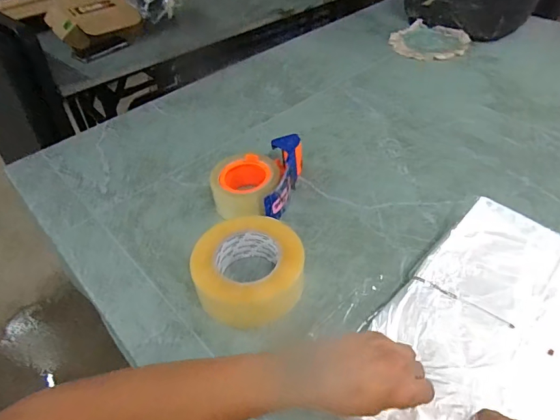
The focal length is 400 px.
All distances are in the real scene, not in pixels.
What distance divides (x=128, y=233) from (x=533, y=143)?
68.1cm

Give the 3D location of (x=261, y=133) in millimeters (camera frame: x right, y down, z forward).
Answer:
(-34, -144, 756)

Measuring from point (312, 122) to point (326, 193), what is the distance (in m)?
0.21

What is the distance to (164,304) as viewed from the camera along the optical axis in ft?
1.60

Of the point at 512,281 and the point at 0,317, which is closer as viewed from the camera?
the point at 512,281

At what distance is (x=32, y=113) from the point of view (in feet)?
4.22

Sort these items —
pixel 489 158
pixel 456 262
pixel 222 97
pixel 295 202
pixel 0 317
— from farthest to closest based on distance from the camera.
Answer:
pixel 0 317
pixel 222 97
pixel 489 158
pixel 295 202
pixel 456 262

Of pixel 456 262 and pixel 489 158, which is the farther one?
pixel 489 158

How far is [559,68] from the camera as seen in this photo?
894mm

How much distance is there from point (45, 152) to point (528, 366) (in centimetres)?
82.7

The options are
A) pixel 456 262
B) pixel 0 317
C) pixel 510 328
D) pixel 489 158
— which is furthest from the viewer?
pixel 0 317

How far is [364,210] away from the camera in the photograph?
0.60 metres

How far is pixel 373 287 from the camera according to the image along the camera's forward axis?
0.49m

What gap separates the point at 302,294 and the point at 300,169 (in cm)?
24.3

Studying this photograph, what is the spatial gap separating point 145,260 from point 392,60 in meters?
0.74

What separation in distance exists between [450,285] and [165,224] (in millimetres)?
393

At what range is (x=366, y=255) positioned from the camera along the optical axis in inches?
21.03

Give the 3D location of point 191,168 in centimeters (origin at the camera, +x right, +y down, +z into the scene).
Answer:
(-15.1, -7.0, 68.3)

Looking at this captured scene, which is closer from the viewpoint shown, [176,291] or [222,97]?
[176,291]

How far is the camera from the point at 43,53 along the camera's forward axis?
125.7 cm

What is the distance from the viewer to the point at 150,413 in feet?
0.86

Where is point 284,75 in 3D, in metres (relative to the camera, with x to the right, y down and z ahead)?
(0.010, -0.308, 0.919)

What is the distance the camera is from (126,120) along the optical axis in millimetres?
837
